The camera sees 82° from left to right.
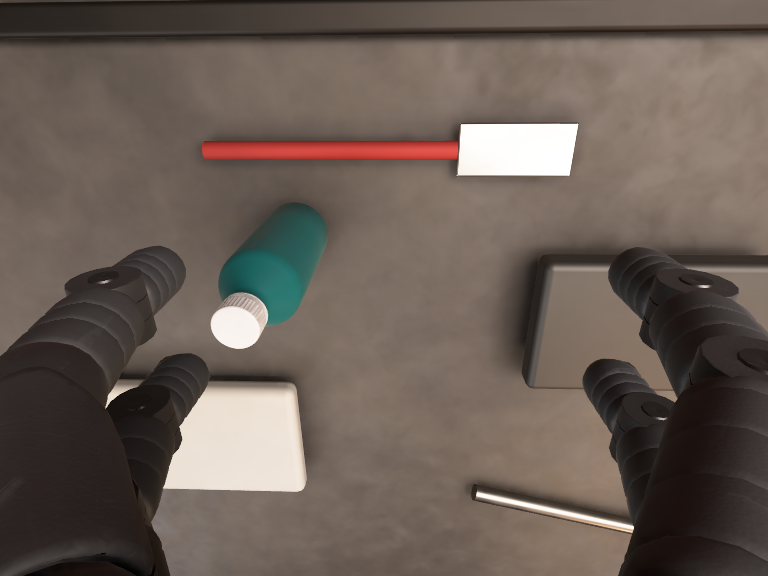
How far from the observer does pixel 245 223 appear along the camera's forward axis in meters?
0.427

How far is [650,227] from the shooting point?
0.415 metres

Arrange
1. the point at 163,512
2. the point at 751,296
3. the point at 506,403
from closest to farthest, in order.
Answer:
the point at 751,296 → the point at 506,403 → the point at 163,512

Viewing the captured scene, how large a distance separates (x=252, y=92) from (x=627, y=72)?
0.310 meters

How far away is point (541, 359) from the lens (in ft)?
1.409

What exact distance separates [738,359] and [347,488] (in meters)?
0.578

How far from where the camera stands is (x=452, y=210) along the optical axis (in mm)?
414

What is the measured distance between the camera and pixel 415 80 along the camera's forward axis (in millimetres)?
368

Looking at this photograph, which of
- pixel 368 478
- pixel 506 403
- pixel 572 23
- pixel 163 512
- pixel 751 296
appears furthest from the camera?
pixel 163 512

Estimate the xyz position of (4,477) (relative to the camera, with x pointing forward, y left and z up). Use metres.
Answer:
(0.050, 0.043, -0.021)

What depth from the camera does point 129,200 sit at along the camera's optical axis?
0.421 meters

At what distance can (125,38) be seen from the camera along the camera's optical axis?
363 millimetres

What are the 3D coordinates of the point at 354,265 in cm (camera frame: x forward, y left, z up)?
(44.2, 2.9, 2.2)

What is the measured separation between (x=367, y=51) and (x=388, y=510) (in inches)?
21.48

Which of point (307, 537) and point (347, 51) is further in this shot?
point (307, 537)

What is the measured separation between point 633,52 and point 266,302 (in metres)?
0.345

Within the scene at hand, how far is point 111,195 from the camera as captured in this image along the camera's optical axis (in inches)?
16.50

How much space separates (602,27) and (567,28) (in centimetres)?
2.6

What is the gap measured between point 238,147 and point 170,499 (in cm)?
49.2

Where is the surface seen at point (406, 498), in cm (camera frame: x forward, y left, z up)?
(58.5, -3.0, -27.8)

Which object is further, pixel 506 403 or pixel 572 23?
pixel 506 403

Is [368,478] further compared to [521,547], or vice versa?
[521,547]

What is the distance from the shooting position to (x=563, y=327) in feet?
1.355
